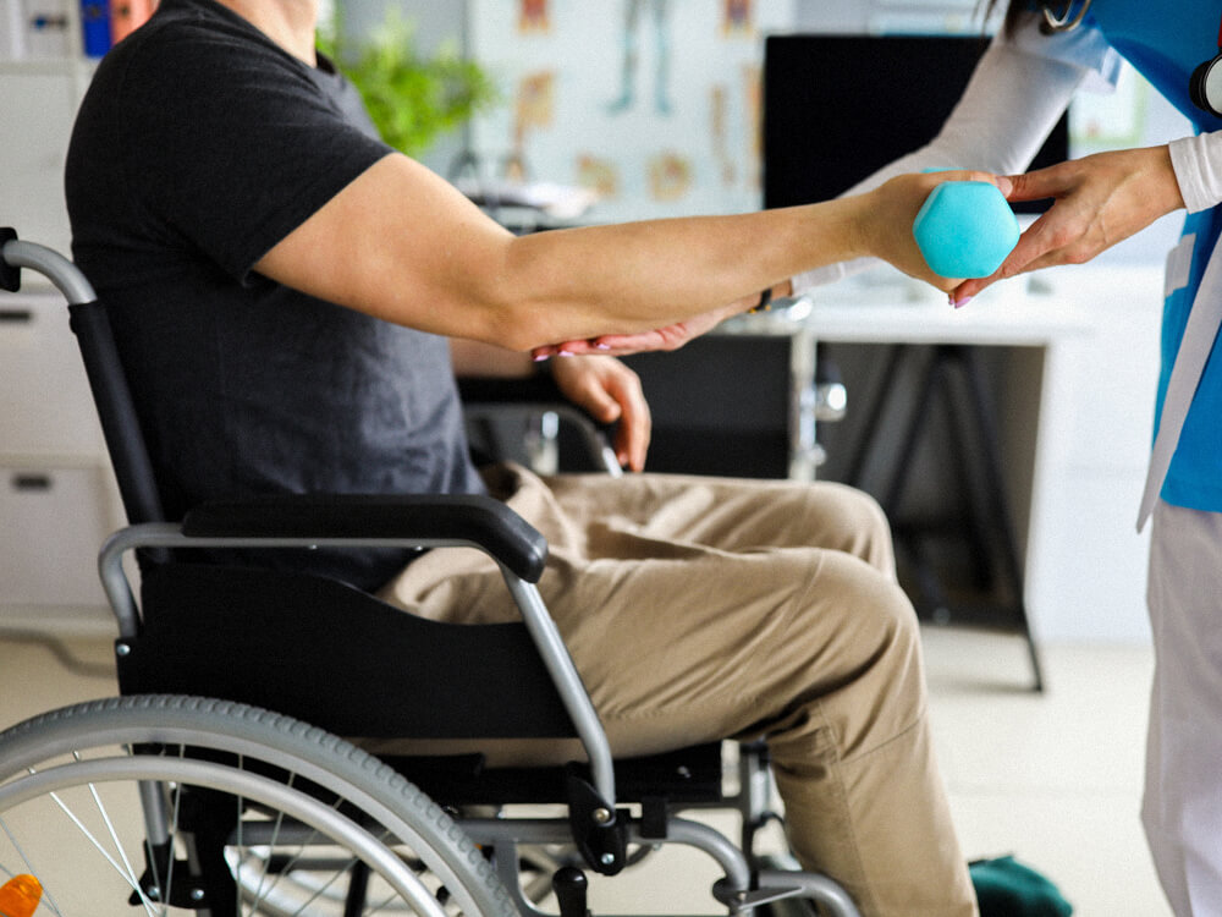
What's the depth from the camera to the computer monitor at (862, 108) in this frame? 270.7 cm
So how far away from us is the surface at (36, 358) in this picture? 281.5 cm
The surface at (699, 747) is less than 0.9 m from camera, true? no
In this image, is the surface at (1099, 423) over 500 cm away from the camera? no
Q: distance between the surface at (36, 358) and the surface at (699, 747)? 161.5 cm
